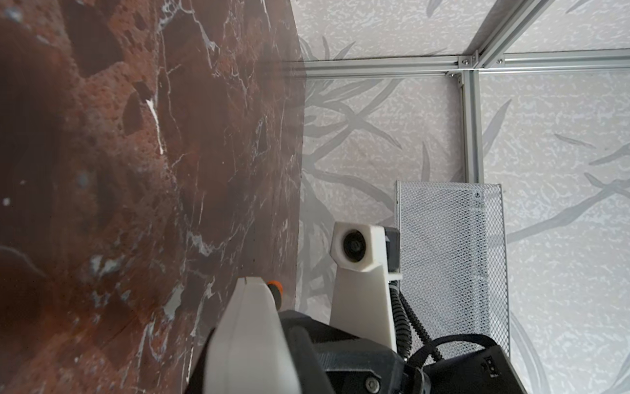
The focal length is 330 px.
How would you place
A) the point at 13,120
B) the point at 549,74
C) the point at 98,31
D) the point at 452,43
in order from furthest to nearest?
the point at 549,74 → the point at 452,43 → the point at 98,31 → the point at 13,120

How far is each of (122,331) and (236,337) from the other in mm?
91

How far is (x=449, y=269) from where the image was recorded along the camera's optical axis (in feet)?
2.48

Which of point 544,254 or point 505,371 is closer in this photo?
point 505,371

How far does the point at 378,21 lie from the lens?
0.64m

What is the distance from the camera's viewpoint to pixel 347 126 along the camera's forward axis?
803 mm

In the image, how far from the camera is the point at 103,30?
0.10 meters

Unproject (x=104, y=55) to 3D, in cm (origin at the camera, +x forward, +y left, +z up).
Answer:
(10.7, 7.8, 4.9)

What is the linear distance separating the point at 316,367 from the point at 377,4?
25.06 inches

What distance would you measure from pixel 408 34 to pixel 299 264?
52.4 centimetres

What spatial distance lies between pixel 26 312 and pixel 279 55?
40.1 cm

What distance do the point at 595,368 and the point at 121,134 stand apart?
91.6 centimetres

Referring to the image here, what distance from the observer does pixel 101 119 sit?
108 mm

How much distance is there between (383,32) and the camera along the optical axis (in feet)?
2.23

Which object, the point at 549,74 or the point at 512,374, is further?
the point at 549,74

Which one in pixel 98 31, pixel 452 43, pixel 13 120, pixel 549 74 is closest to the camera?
pixel 13 120

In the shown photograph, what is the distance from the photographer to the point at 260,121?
1.137 ft

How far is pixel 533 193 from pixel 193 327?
0.78 m

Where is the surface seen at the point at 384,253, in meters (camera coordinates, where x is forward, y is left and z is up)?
(0.243, -0.045, -0.034)

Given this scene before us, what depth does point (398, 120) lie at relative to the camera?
0.80 metres

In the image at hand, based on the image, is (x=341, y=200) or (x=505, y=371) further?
(x=341, y=200)

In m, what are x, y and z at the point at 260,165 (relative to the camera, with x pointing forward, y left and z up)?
(0.358, 0.062, 0.033)

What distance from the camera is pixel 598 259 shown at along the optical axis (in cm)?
76.1
